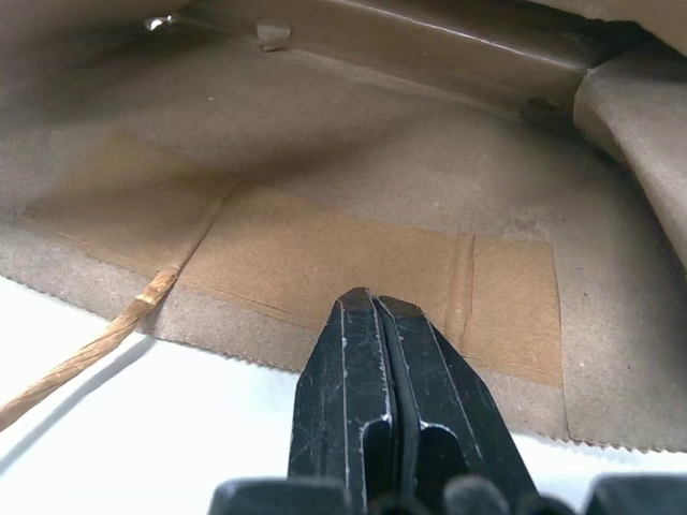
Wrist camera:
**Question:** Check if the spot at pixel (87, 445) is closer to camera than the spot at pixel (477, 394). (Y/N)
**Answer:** N

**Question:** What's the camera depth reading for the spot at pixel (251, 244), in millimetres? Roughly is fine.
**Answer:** 116

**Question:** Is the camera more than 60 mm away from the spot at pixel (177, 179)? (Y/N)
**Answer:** Y

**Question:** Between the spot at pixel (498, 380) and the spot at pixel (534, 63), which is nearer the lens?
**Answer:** spot at pixel (498, 380)

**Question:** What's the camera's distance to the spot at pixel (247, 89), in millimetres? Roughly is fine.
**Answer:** 150

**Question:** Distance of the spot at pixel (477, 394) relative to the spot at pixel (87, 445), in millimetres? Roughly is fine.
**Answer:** 86

